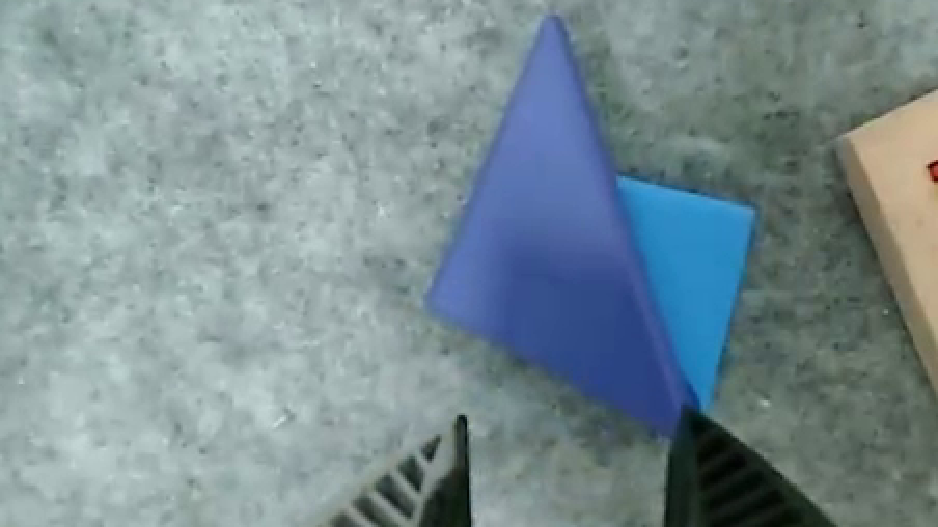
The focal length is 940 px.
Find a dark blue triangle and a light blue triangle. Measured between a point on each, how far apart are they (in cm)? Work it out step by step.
Dark blue triangle: at (542, 274), depth ≈ 14.1 cm
Light blue triangle: at (694, 239), depth ≈ 14.4 cm
Gap in the image plane ≈ 2.4 cm
Depth gap = 14.4 − 14.1 = 0.3 cm
Straight-line distance = √(gap in the image plane² + depth gap²) = √(2.4² + 0.3²) = 2.4 cm
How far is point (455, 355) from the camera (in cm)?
15.5
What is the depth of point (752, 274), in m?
0.159
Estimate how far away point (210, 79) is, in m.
0.150
